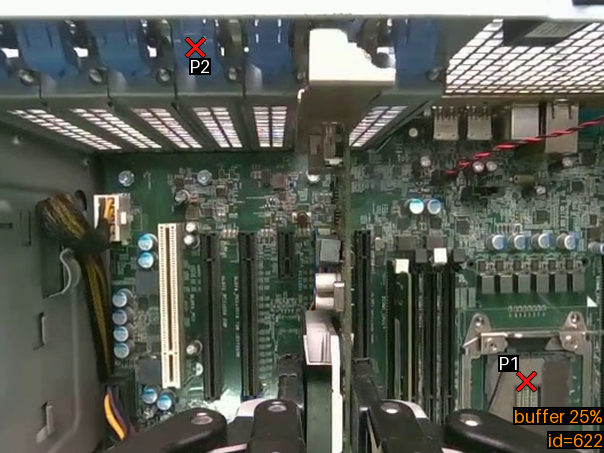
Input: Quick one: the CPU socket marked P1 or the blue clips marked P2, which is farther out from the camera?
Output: the CPU socket
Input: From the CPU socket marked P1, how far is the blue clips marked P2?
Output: 24.4cm
